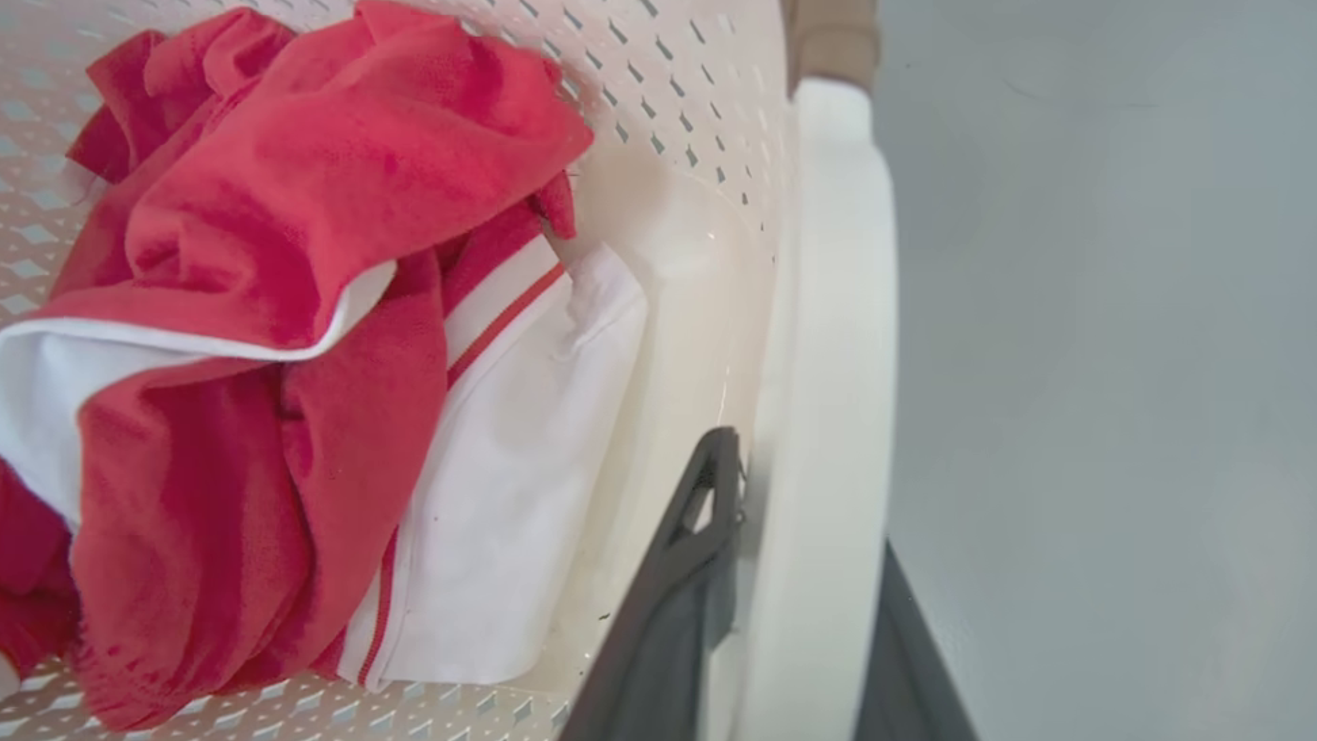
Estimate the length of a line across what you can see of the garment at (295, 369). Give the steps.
Physical size: about 18.0 cm
Edges: (131, 726), (456, 24)
Size in pixels = sqrt((456 - 131)^2 + (726 - 24)^2) = 774 px
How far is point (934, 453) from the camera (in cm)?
23.1
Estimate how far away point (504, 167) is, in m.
0.149
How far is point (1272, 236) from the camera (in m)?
0.225
